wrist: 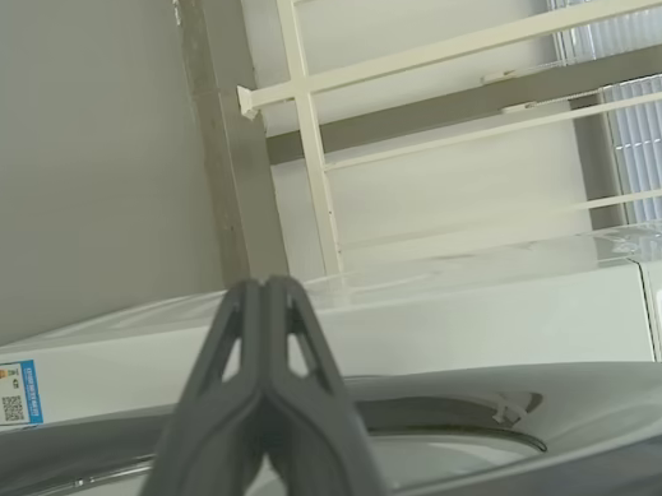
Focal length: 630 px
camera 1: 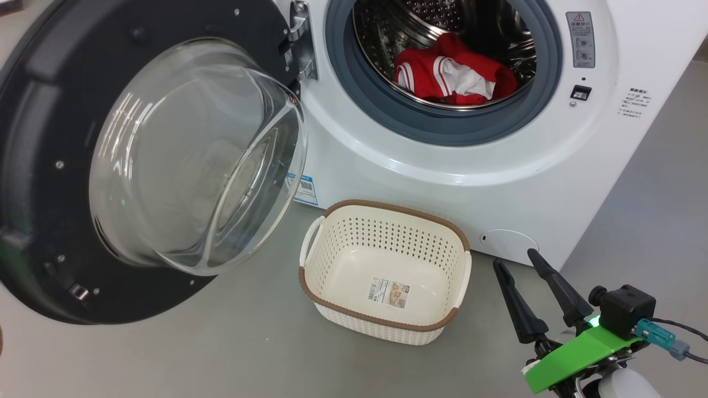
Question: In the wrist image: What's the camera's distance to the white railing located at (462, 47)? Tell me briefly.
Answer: Somewhere near 115 centimeters.

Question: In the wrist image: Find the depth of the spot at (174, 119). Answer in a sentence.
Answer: It's roughly 121 centimeters from the lens.

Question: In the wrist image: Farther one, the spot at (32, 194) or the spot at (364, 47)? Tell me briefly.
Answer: Probably the spot at (364, 47).

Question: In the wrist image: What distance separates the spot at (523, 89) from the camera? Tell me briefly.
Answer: Estimated at 122 centimeters.

